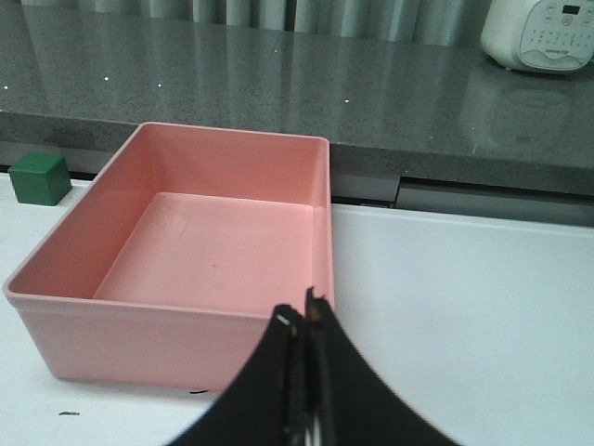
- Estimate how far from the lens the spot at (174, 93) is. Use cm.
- 70.5 cm
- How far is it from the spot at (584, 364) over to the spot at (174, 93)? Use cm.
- 62.5 cm
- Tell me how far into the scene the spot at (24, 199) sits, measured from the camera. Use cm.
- 58.8 cm
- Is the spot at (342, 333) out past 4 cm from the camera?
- yes
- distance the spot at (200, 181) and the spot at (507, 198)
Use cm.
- 42.0 cm
